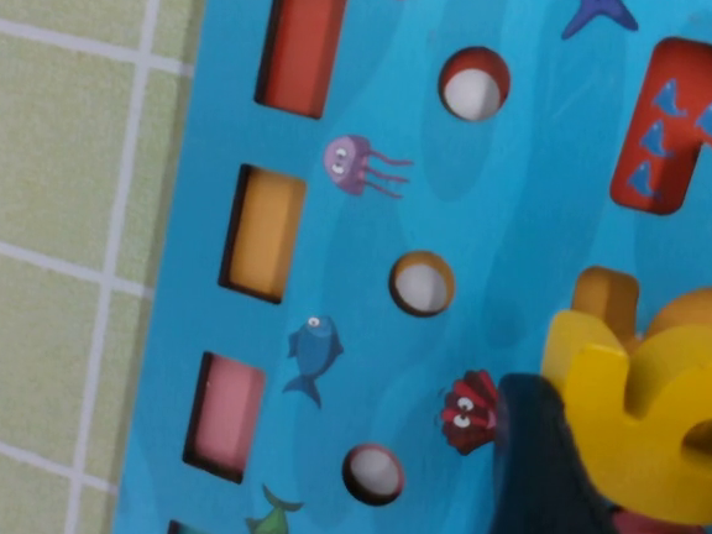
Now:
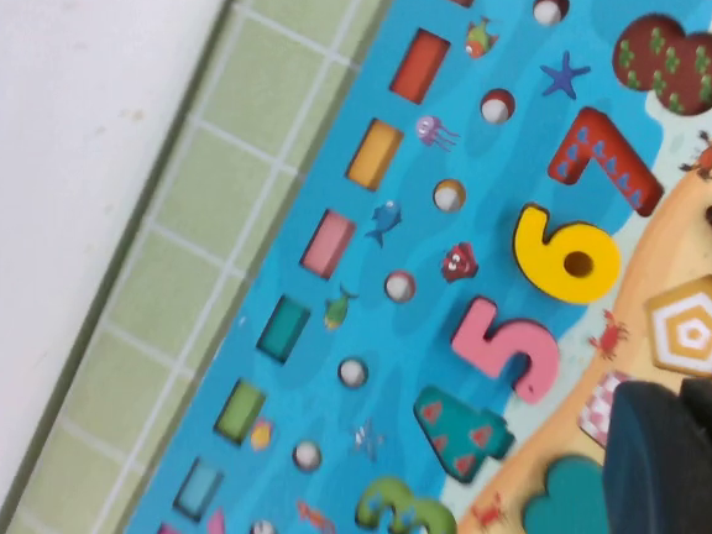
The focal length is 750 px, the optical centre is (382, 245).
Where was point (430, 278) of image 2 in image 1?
[426, 450]
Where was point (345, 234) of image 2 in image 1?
[251, 391]
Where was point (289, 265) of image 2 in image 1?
[166, 466]
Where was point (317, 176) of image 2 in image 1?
[170, 295]
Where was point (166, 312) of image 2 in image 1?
out of view
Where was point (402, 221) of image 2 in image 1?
[345, 351]
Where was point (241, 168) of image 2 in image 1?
[52, 301]
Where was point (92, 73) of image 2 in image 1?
out of view
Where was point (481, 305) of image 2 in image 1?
hidden
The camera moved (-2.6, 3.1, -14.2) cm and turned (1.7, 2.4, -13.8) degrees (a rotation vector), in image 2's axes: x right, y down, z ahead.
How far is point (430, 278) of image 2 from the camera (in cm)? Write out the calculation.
In image 1: (426, 450)
Lens distortion: small
Corrected for the turn = (426, 450) rotated by (-1.7, -2.4, 13.8) degrees = (342, 475)
Disparity in y = 475 - 278 = 197 px
Pixels from centre = 475 - 245 = 230 px
Depth = (focal length · move down - pixels from centre · move ahead) / disparity = (750 · 3.1 - 230 · (-14.2)) / 197 = (2325 - (-3266)) / 197 = 5591 / 197 = 28.4 cm
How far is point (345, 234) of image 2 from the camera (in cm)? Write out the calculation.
In image 1: (251, 391)
Lens distortion: small
Corrected for the turn = (251, 391) rotated by (-1.7, -2.4, 13.8) degrees = (184, 376)
Disparity in x = 184 - 345 = -161 px
Pixels from centre = 184 - 382 = -198 px
Depth = (focal length · move right - pixels from centre · move ahead) / disparity = (750 · (-2.6) - (-198) · (-14.2)) / (-161) = (-1950 - 2811.6) / (-161) = -4761.6 / (-161) = 29.6 cm
